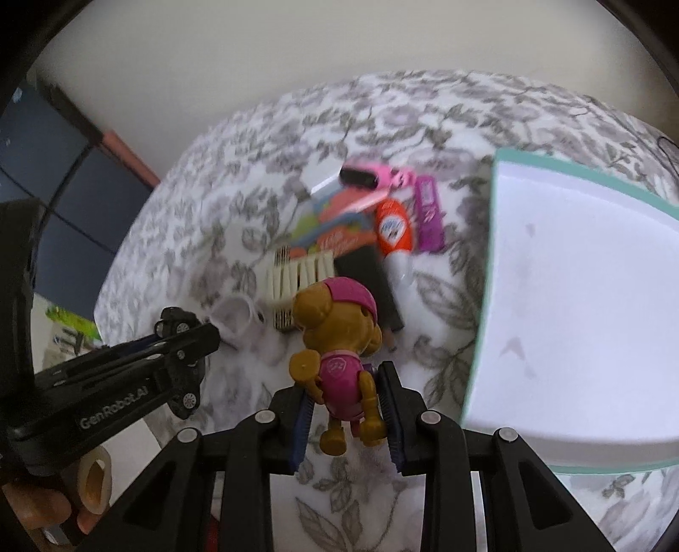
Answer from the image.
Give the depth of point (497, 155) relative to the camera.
around 172 millimeters
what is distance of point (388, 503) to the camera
around 134 millimeters
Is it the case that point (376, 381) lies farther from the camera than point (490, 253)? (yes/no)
no
